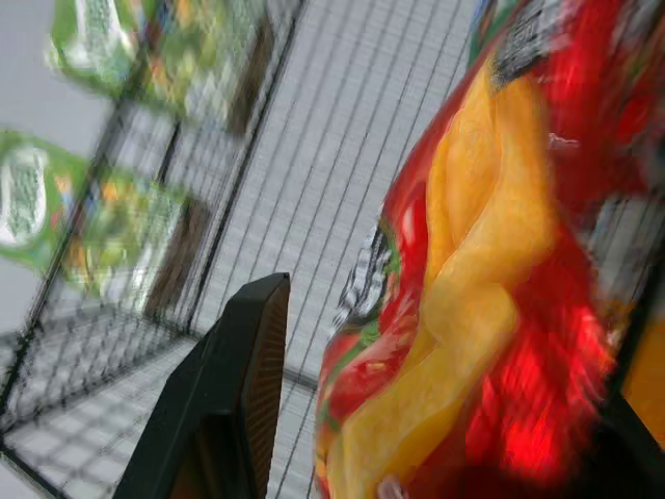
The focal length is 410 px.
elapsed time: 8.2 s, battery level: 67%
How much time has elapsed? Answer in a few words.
8.2 s
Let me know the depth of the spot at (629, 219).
Looks like 11.3 centimeters.
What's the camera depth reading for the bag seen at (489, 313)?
Close to 6.3 centimeters.
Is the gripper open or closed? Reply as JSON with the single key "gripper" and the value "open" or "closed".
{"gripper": "open"}
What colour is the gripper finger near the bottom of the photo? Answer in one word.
Black
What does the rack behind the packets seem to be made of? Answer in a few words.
Dark metal wire
